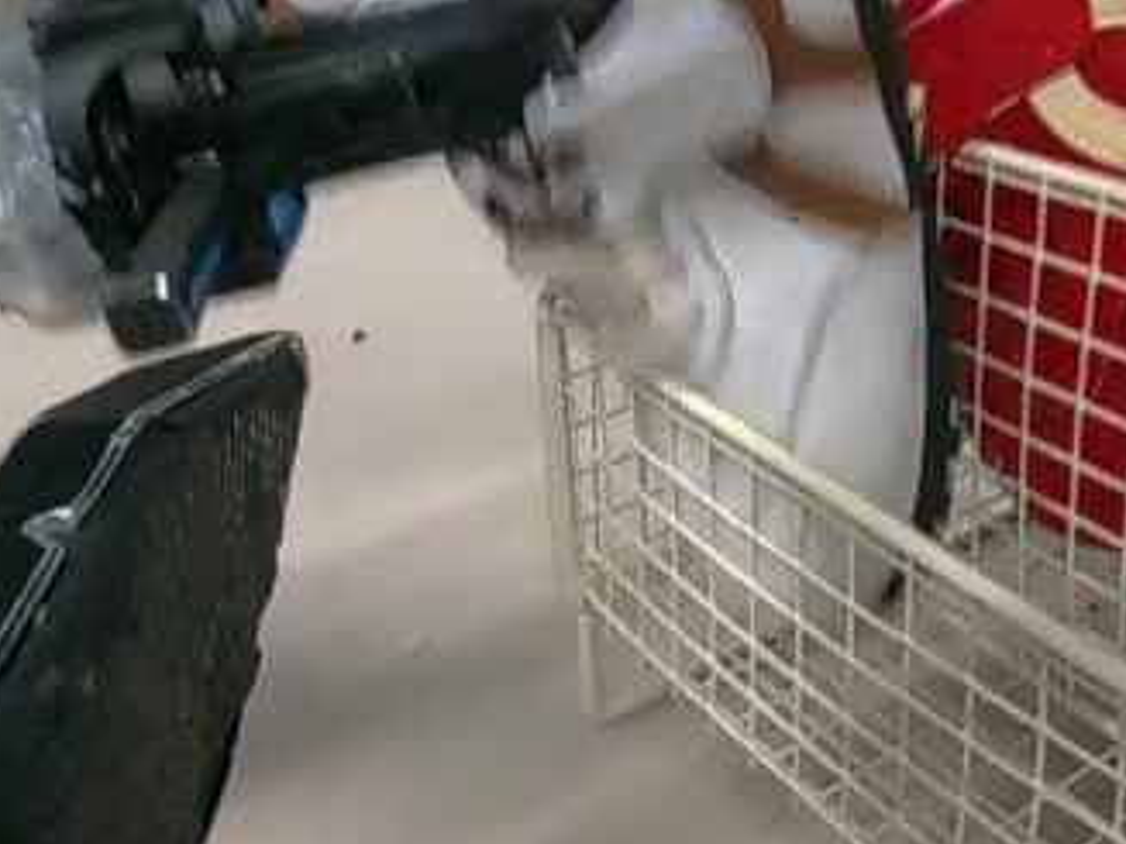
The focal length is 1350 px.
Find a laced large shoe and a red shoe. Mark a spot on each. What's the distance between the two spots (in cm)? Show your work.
Laced large shoe: pixel (724, 208), depth ~ 24.8 cm
Red shoe: pixel (1038, 18), depth ~ 25.2 cm
Difference in the image plane ~ 6.9 cm
Depth difference = 25.2 - 24.8 = 0.4 cm
Distance = sqrt(difference in the image plane**2 + depth difference**2) = sqrt(6.9**2 + 0.4**2) = 6.9 cm
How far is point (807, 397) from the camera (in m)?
0.252
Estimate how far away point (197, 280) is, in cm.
21.5
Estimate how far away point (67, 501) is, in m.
0.069
